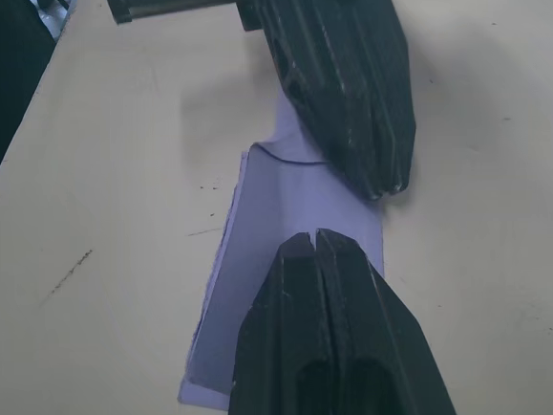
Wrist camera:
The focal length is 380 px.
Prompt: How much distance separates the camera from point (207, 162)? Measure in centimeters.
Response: 12.7 centimeters

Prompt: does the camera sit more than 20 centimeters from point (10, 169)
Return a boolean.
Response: False

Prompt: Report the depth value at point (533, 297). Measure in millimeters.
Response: 91 millimeters

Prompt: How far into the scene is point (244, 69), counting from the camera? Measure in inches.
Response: 5.9 inches

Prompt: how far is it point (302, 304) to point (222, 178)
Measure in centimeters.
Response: 6.5 centimeters

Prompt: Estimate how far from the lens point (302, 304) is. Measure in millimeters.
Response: 66 millimeters

